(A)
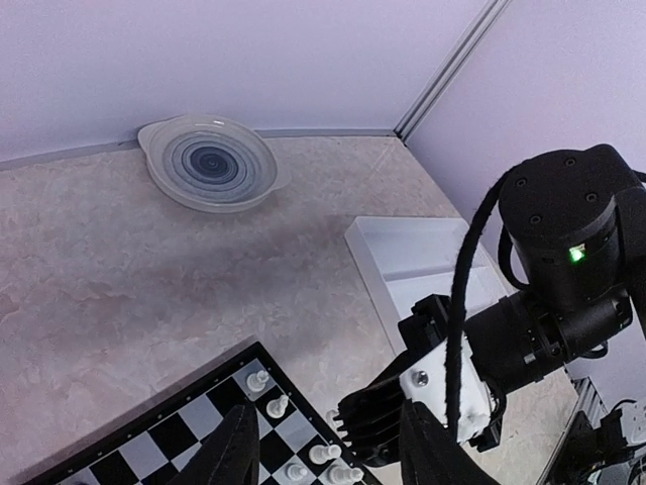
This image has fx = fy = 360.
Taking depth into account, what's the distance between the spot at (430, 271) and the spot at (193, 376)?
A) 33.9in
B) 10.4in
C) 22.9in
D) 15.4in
D) 15.4in
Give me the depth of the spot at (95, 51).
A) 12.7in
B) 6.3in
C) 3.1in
A) 12.7in
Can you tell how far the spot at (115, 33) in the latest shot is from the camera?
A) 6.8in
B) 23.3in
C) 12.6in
C) 12.6in
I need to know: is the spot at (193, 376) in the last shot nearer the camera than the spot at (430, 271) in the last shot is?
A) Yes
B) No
A) Yes
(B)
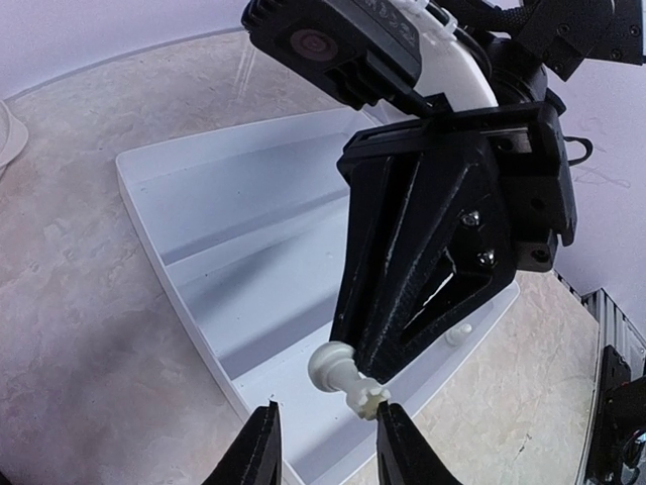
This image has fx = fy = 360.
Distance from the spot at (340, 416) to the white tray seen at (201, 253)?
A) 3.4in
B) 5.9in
B) 5.9in
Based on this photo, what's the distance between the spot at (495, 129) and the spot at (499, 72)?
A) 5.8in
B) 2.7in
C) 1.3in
B) 2.7in
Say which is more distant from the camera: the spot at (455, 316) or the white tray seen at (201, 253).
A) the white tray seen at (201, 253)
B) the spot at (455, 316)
A) the white tray seen at (201, 253)
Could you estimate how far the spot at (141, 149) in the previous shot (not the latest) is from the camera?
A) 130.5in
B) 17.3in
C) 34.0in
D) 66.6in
B) 17.3in
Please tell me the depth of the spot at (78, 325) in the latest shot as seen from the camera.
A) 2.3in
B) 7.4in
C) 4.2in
B) 7.4in
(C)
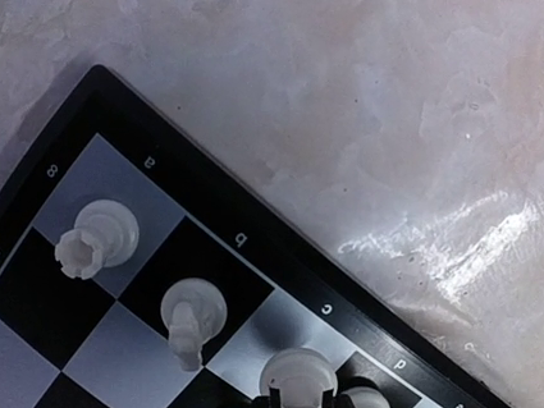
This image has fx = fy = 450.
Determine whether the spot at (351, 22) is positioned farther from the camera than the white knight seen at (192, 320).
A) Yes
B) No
A) Yes
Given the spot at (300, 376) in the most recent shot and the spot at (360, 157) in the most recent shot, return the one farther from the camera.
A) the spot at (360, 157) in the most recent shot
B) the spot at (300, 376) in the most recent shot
A) the spot at (360, 157) in the most recent shot
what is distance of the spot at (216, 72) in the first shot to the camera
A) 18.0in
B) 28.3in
A) 18.0in
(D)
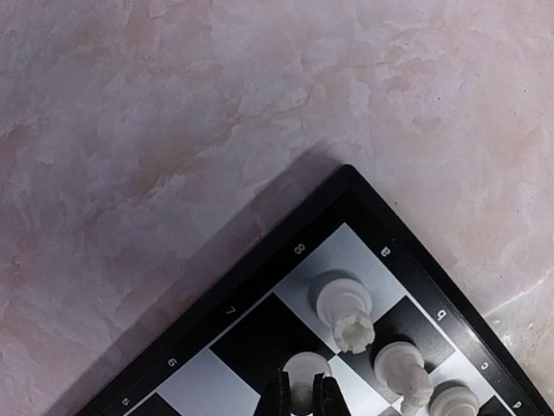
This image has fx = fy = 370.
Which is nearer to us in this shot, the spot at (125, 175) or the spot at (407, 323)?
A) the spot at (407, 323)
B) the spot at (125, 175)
A) the spot at (407, 323)
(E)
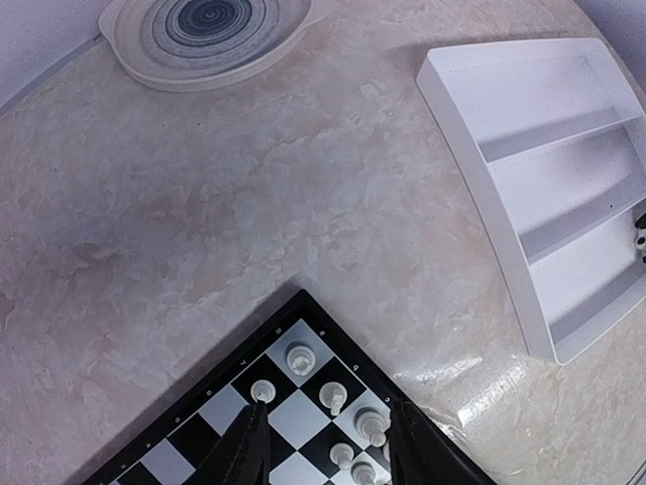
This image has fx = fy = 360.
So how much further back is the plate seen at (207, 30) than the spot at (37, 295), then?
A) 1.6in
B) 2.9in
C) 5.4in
A) 1.6in
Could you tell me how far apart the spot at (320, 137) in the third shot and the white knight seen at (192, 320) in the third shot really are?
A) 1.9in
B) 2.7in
B) 2.7in
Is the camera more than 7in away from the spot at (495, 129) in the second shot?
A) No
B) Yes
A) No
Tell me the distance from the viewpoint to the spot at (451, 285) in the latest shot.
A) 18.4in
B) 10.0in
B) 10.0in
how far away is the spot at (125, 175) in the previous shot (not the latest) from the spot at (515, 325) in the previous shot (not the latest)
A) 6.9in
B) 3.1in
A) 6.9in
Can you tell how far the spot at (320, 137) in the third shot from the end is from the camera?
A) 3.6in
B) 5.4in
B) 5.4in
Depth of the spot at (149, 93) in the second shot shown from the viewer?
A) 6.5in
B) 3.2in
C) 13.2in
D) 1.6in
C) 13.2in
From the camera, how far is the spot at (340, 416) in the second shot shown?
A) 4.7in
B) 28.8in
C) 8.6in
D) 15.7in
C) 8.6in
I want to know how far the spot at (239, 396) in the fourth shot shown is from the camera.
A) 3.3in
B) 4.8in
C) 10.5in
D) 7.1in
B) 4.8in
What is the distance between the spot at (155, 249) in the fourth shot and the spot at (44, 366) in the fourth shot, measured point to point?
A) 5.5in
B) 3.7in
B) 3.7in
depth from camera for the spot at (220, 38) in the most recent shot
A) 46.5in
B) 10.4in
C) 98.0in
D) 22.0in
B) 10.4in
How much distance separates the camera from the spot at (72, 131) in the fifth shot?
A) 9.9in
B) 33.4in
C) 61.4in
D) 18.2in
A) 9.9in
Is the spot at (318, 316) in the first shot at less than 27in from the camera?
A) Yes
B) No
A) Yes
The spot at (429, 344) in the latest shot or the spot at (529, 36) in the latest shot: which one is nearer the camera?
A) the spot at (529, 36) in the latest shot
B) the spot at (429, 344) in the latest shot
B) the spot at (429, 344) in the latest shot
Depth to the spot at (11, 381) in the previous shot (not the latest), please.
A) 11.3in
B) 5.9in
B) 5.9in
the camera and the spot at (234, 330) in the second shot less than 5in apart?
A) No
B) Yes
A) No
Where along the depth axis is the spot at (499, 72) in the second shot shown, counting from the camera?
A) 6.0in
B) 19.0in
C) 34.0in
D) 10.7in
A) 6.0in
